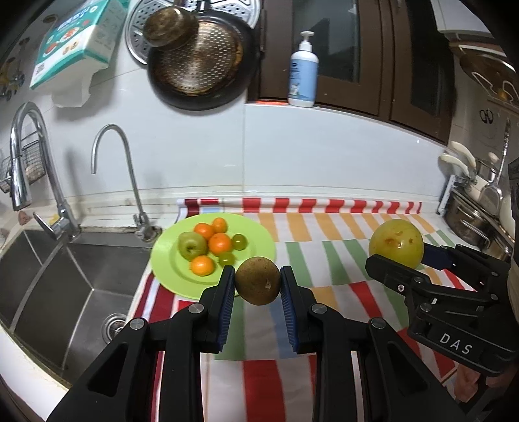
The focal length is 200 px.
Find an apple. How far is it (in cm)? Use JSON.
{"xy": [191, 243], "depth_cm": 30.7}
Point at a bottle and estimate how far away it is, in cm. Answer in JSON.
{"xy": [303, 60], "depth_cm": 30.7}
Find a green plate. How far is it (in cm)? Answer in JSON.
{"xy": [172, 271], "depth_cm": 29.5}
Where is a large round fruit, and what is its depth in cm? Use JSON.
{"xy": [397, 239], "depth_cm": 11.8}
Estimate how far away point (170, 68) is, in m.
0.26
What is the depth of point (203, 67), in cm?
27.0
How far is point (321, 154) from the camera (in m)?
0.43
